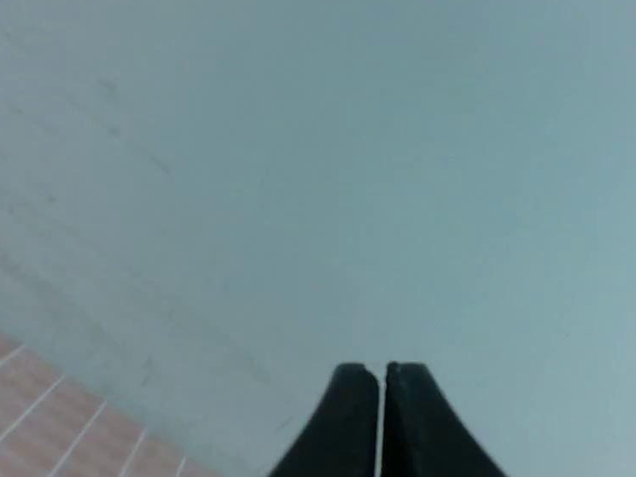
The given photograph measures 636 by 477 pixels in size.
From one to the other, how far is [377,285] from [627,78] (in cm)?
21.7

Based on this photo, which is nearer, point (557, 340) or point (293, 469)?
point (293, 469)

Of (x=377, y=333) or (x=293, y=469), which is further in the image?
(x=377, y=333)

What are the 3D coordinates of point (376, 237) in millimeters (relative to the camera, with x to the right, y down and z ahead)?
(41, -1, 534)

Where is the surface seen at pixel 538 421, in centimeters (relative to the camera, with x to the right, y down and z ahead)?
(17.1, 14.3, 59.2)

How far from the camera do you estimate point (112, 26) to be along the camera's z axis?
1.598 feet

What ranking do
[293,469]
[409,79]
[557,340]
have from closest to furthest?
[293,469] < [409,79] < [557,340]

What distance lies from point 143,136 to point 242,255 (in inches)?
4.12

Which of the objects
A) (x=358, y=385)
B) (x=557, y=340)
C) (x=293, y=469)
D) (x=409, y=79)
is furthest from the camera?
(x=557, y=340)

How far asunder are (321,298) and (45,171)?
207mm

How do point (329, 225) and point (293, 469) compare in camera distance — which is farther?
point (329, 225)

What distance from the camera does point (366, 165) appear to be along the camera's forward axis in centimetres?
51.2

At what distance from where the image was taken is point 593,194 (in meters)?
0.51

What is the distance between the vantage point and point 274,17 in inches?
18.69

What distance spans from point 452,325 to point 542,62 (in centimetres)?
19.9

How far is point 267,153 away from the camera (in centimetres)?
51.4

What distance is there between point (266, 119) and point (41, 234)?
18.2 cm

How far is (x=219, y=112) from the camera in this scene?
504 mm

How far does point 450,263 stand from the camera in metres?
0.54

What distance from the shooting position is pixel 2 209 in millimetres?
547

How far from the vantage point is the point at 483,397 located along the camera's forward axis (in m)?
0.59

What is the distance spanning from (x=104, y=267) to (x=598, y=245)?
347mm

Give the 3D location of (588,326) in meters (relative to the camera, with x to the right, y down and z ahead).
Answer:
(0.198, 0.064, 0.553)
